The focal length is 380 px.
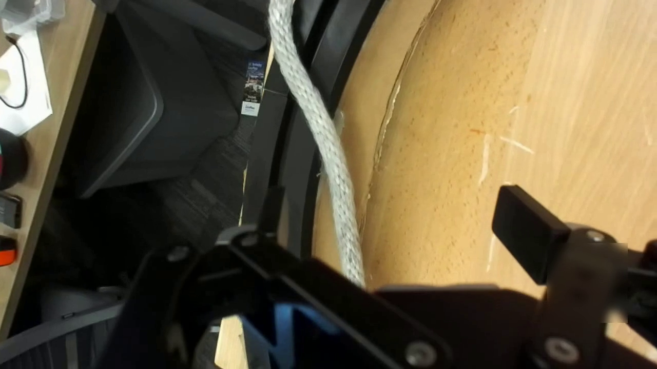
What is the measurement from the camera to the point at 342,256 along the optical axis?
30.4 centimetres

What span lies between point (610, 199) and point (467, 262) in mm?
115

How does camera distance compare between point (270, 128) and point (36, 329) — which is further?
point (36, 329)

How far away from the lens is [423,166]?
0.342 metres

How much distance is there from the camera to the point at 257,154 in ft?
1.075

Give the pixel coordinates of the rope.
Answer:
(329, 143)

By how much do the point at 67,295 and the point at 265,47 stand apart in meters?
1.174

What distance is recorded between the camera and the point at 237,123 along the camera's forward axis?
156.7 centimetres

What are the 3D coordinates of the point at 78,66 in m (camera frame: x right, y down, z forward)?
(-0.568, -0.271, 0.851)

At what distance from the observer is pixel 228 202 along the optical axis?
1641 millimetres

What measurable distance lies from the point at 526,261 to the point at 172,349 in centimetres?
12.1

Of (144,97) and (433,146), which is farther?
(144,97)

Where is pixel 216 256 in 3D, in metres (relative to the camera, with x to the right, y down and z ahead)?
(-0.033, 0.021, 0.112)

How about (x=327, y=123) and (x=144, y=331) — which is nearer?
(x=144, y=331)

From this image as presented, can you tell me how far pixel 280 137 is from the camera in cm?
31.7

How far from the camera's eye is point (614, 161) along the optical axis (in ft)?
0.915

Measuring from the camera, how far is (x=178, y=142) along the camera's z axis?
141.5cm

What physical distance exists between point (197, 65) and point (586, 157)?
57.22 inches
